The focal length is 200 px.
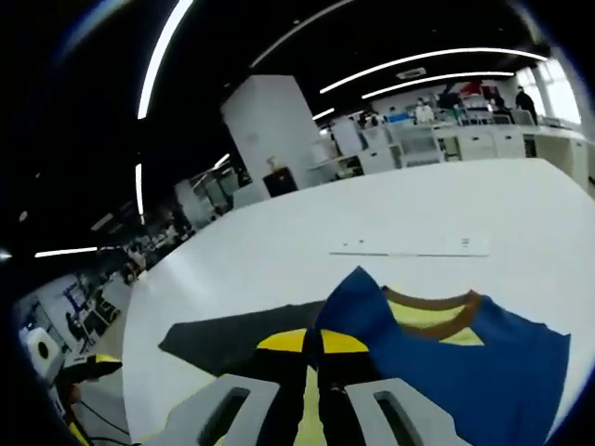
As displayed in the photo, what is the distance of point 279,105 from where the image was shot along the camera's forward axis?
2.634 m

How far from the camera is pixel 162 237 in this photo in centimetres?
402.7

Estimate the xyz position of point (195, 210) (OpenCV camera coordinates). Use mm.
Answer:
(-3027, -751, 4684)

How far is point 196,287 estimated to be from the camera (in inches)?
20.26

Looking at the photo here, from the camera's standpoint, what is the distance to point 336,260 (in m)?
0.358

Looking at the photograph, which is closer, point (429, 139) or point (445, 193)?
point (445, 193)

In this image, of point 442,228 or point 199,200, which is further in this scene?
point 199,200

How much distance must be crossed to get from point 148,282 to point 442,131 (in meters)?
2.763

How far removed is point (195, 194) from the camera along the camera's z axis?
4.661 meters

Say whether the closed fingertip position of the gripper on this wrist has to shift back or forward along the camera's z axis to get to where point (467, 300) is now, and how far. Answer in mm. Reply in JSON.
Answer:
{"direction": "forward", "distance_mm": 34}

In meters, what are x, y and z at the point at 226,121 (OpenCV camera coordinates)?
(-1.511, -2.168, 2.966)

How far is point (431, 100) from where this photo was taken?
345.3 centimetres

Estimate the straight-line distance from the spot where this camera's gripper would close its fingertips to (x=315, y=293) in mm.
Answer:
179

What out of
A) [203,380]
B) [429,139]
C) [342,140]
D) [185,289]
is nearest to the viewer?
[203,380]

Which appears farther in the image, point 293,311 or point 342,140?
point 342,140

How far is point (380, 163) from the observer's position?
196.9 cm

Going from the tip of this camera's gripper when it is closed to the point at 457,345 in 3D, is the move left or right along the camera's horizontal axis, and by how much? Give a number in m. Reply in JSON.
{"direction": "right", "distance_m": 0.127}

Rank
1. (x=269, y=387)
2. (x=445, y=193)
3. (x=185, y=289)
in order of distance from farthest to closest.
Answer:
(x=185, y=289)
(x=445, y=193)
(x=269, y=387)

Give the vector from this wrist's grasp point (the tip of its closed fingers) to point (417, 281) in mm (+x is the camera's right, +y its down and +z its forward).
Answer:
(135, 2, 103)

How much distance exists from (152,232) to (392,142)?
5.315 meters

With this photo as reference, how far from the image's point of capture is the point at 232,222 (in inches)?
43.93

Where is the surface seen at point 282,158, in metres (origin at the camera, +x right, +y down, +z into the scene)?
(-0.377, -1.165, 2.701)

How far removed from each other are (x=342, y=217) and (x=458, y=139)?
6.219ft

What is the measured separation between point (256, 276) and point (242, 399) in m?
0.393

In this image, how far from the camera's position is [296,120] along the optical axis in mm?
2887

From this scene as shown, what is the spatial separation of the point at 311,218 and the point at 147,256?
503.6cm

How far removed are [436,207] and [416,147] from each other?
5.898 ft
